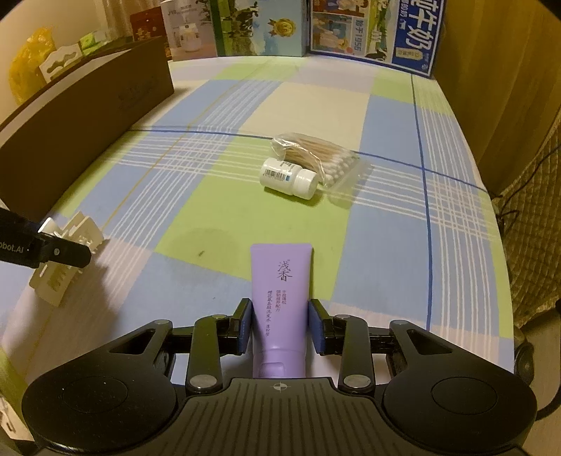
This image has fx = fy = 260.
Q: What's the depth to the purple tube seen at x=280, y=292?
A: 5.6 in
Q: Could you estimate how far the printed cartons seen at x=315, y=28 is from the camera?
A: 16.7 in
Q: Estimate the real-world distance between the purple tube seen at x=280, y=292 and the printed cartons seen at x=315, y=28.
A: 22.5 in
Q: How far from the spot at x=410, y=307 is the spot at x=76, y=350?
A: 10.3 in
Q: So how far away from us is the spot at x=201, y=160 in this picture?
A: 10.7 in
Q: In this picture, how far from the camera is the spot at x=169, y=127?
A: 12.7 in
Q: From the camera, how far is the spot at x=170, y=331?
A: 3.4 in
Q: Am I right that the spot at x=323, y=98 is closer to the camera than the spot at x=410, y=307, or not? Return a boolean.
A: False
